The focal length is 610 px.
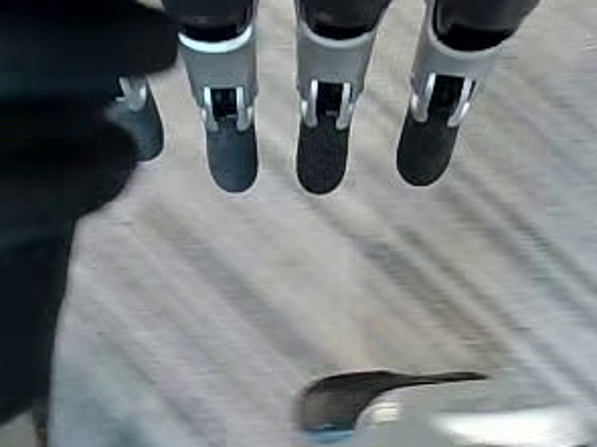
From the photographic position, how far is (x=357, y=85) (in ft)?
0.543

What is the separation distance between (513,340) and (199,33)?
18.60 inches

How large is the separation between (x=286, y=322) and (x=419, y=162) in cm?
39.3

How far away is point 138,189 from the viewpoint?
59.1 cm

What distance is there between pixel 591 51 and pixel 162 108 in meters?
0.389

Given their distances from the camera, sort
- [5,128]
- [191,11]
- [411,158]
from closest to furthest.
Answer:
1. [5,128]
2. [191,11]
3. [411,158]

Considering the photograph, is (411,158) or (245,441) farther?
(245,441)

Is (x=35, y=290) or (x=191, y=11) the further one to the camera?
(x=191, y=11)

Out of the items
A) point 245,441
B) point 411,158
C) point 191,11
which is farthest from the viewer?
point 245,441

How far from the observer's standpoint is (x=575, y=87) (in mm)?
570

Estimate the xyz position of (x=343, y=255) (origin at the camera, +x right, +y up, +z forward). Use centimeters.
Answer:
(4.1, -3.1, 56.0)

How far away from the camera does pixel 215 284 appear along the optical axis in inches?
22.37

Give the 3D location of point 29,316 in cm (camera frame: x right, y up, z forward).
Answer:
(-2.7, -0.9, 5.9)

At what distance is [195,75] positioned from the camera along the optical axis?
0.500 ft

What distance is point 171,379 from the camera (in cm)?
55.6

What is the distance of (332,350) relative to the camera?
545mm

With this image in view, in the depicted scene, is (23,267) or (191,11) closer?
(23,267)

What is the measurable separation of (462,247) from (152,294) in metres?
0.289

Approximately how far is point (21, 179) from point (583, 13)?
621 millimetres

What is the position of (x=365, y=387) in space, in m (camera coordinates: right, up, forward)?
(0.058, -0.142, 0.516)

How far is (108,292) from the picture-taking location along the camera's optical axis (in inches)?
22.72

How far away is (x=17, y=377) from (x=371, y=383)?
48.6 cm

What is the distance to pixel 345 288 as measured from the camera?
555 mm
